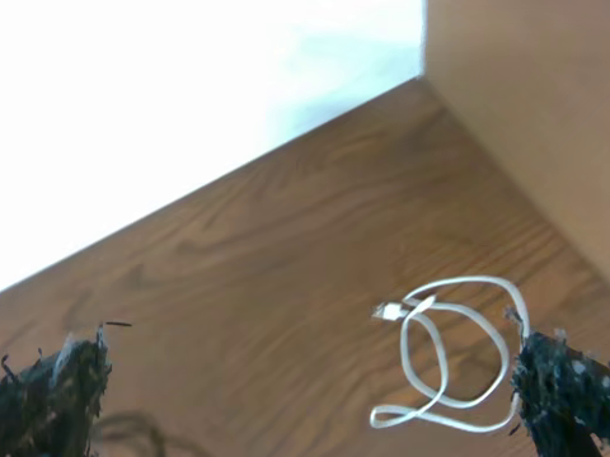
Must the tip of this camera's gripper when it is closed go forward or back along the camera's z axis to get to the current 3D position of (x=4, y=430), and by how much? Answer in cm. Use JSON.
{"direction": "back", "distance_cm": 3.1}

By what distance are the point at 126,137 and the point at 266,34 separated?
186 millimetres

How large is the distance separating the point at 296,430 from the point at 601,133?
382 mm

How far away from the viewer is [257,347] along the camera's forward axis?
45.4cm

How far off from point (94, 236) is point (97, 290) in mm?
72

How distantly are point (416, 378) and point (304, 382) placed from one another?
4.45 inches

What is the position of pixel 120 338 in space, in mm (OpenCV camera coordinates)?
(-221, 131, 489)

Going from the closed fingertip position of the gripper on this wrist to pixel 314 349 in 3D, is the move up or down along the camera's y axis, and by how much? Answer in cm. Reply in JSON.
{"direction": "down", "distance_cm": 9.5}

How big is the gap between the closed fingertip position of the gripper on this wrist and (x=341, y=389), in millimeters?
350

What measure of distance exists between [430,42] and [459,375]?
0.387 metres

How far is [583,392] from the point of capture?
74 millimetres

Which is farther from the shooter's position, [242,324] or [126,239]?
[126,239]

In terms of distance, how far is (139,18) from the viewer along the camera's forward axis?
35.4cm

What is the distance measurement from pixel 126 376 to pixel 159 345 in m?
0.049

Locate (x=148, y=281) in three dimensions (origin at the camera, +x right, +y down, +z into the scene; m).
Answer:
(-0.197, 0.066, 0.515)

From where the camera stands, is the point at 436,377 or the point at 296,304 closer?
the point at 436,377

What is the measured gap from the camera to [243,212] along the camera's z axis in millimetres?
532

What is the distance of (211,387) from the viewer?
1.458 feet

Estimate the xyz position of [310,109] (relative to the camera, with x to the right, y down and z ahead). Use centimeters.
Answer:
(0.7, -15.5, 53.8)

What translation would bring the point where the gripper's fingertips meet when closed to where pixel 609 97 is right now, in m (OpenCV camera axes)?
(0.231, -0.134, 0.215)

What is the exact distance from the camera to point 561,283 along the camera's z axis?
0.420 m

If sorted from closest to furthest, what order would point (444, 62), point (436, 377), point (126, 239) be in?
point (436, 377)
point (444, 62)
point (126, 239)

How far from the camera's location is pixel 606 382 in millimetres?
70

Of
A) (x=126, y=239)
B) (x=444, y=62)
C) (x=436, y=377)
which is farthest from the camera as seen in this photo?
(x=126, y=239)

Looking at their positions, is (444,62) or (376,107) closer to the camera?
(444,62)

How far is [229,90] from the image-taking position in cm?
45.7

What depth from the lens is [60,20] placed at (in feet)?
1.080
